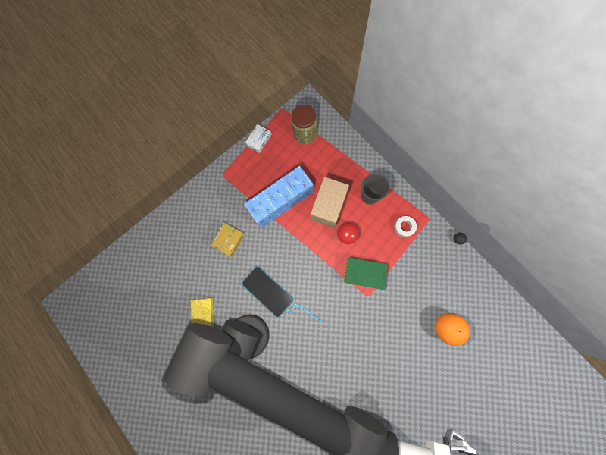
**Identify the one closer to the camera: the surface at (74, 359) or the jar at pixel (304, 123). Use a full sentence.**
Measured from the camera, the closer of the surface at (74, 359) and the jar at pixel (304, 123) is the jar at pixel (304, 123).

**i need the depth for the sponge at pixel (203, 311)
Use a full sentence.**
The distance from the camera to the sponge at pixel (203, 311) is 80.3 centimeters.

**please estimate depth for the surface at (416, 228)
Use a full sentence.**
Looking through the camera, the surface at (416, 228) is about 82.1 centimeters away.

